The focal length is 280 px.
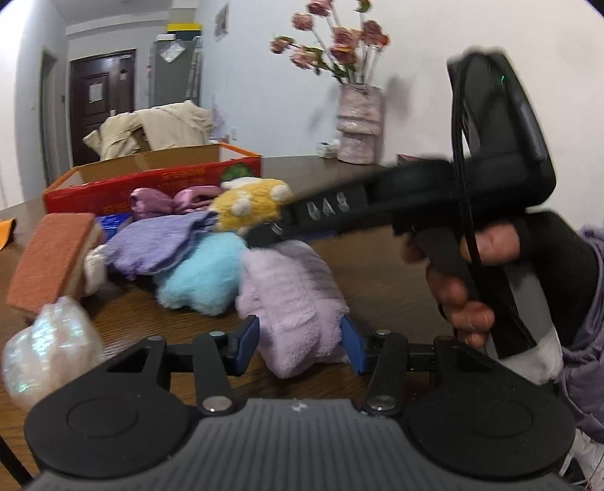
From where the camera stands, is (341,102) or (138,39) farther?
(138,39)

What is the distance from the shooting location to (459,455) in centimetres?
3.7

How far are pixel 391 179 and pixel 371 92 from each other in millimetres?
719

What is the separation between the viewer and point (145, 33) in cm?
291.7

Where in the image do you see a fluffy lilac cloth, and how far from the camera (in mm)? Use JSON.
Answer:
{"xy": [291, 302], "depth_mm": 152}

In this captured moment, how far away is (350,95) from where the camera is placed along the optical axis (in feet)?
2.278

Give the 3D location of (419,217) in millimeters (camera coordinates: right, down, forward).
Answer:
(55, -16, 121)

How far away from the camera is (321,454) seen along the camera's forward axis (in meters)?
0.043

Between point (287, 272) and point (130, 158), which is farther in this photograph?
point (130, 158)

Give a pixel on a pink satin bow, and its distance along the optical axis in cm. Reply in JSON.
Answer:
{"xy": [162, 200], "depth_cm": 29.9}

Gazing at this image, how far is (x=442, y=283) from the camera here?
130 mm

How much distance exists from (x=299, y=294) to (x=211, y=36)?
2891 millimetres

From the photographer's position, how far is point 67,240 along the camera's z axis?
170mm

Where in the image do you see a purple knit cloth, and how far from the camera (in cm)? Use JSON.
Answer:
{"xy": [159, 242], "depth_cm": 20.3}

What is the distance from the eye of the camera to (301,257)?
6.80 inches

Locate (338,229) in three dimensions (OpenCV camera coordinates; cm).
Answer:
(1.8, -1.1, 13.4)

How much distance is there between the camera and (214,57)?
2.031 metres

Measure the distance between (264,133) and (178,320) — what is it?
1.479m

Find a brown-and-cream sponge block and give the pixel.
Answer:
(53, 257)

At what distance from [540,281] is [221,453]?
0.153 metres

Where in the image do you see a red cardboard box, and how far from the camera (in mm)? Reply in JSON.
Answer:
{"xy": [151, 181], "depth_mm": 326}

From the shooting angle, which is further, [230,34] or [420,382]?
[230,34]
